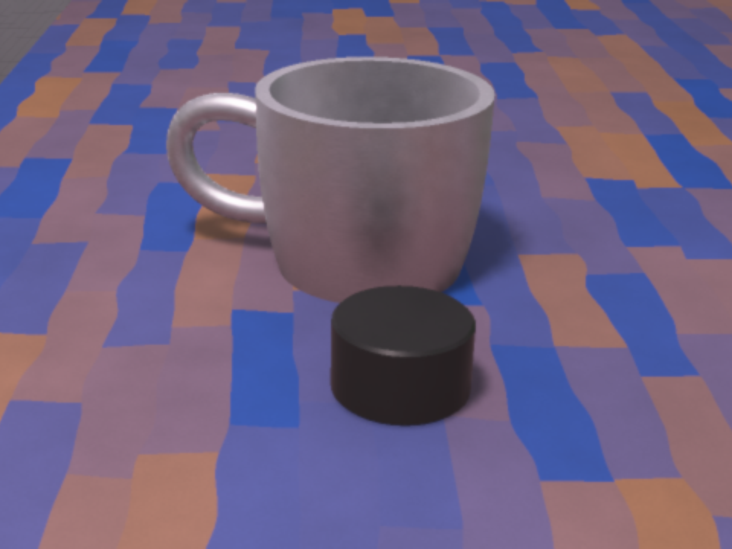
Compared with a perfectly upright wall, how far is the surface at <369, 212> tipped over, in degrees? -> 4
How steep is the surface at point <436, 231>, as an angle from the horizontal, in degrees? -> 83
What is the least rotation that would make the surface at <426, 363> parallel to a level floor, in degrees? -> 89
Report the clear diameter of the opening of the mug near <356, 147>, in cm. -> 7
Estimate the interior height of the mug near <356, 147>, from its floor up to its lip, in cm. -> 6
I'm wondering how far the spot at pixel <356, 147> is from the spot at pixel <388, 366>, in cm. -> 8
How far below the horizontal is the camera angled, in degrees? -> 27
